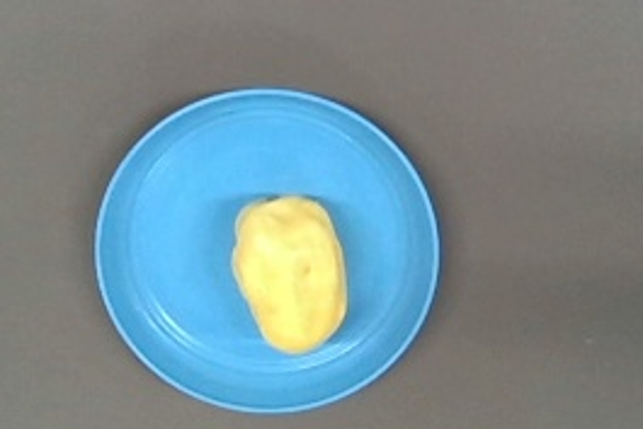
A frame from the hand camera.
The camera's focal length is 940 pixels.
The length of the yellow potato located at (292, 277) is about 3.5 in.
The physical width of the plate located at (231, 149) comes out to 7.9 in.
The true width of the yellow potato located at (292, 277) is 2.3 in.
